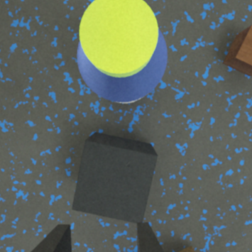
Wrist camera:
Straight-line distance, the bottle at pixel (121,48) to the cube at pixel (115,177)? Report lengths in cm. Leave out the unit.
12.0

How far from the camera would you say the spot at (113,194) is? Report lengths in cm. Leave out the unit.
19.1

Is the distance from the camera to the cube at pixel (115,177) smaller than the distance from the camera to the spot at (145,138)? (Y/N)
Y

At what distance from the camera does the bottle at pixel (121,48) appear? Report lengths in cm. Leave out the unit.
9.4

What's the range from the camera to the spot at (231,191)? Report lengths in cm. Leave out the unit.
24.9

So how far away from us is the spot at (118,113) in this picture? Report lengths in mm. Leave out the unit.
243

